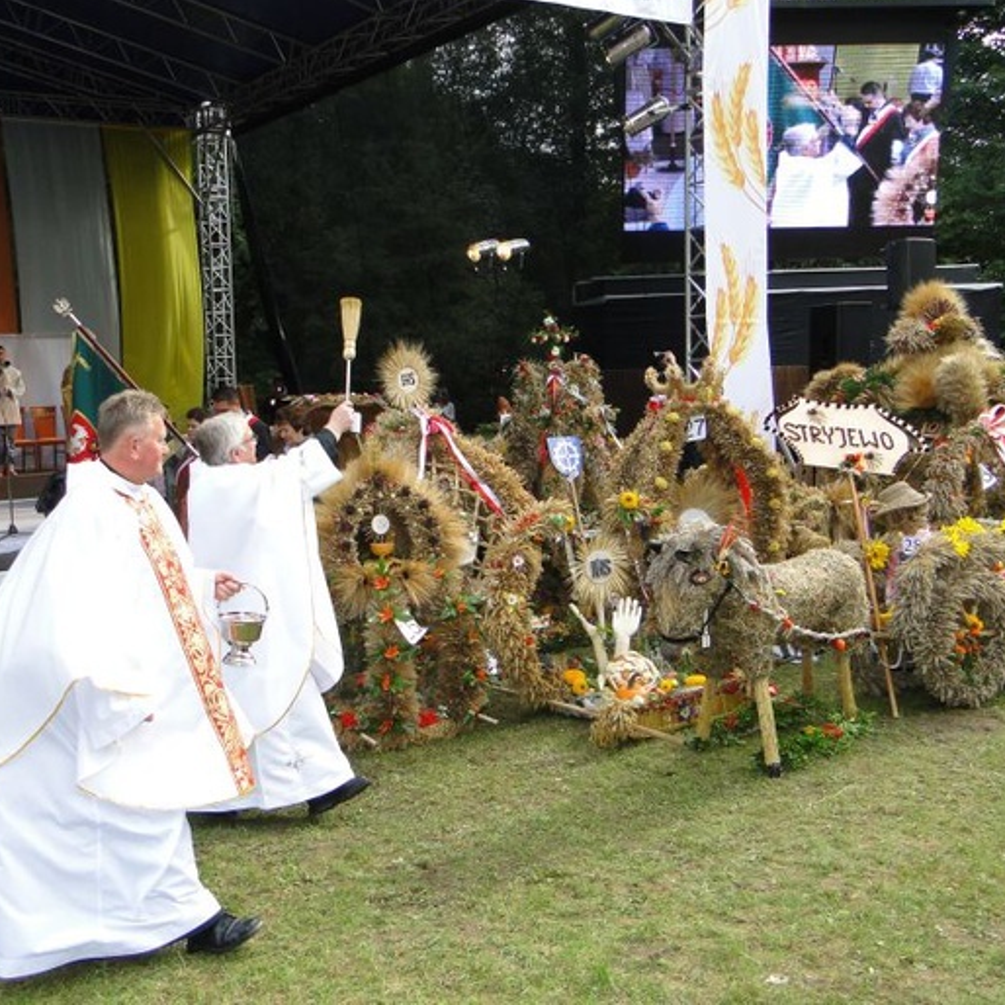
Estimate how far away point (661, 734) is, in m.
5.285
